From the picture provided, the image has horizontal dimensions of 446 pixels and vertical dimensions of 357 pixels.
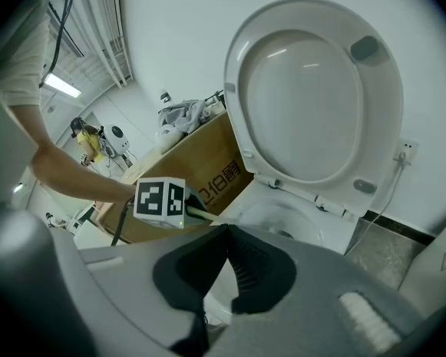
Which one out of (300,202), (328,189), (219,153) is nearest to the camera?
(328,189)

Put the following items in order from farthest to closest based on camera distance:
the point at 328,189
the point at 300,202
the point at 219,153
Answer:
the point at 219,153 → the point at 300,202 → the point at 328,189

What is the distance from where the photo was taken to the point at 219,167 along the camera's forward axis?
0.463 meters

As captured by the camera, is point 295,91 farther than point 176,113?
No

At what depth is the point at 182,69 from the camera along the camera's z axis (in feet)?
2.056

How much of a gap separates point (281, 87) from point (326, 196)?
9.81 inches

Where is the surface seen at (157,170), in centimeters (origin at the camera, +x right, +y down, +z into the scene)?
(-20.6, -2.5, 34.3)

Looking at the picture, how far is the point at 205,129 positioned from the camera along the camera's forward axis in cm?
38.2

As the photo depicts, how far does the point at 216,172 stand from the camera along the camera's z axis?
18.33 inches

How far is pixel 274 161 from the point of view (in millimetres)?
294

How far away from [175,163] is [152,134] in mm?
3164

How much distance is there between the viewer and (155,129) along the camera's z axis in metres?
2.744

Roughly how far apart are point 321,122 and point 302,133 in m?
0.046

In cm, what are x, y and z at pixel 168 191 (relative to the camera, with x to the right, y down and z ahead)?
(-8.0, 2.0, 16.4)

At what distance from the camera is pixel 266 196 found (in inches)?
14.55

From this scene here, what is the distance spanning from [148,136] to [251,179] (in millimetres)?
3245

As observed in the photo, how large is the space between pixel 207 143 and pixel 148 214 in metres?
0.312

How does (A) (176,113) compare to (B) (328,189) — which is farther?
(A) (176,113)

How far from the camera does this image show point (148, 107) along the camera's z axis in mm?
2418

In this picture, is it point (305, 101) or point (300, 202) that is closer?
point (305, 101)

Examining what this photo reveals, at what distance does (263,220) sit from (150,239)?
457 millimetres

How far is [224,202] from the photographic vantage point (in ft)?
1.744

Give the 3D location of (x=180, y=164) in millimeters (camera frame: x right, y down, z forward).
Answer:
(-142, -45, 380)
